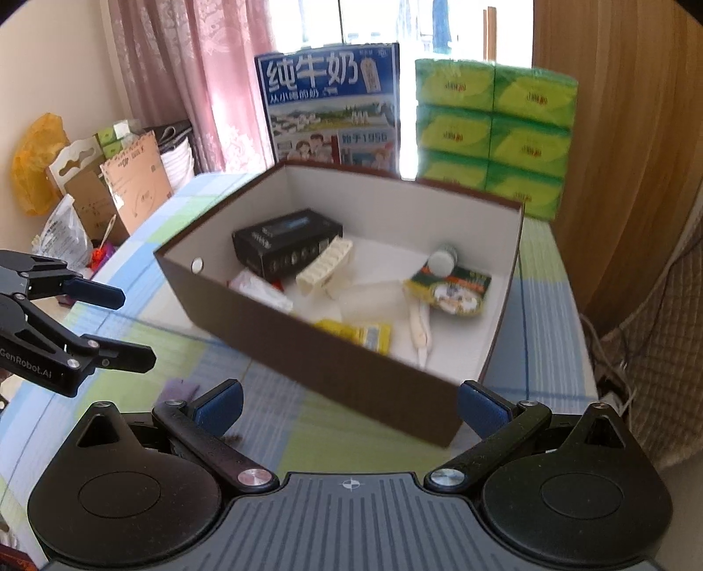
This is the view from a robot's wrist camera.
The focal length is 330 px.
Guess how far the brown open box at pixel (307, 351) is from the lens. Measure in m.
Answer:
0.261m
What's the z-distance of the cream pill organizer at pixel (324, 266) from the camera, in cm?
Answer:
38.8cm
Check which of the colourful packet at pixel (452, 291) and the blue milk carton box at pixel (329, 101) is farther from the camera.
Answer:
The blue milk carton box
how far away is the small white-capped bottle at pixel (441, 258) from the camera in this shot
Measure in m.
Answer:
0.395m
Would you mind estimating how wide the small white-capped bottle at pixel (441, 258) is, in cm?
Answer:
3.3cm
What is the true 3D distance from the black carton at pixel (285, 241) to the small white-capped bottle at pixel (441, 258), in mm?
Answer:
195mm
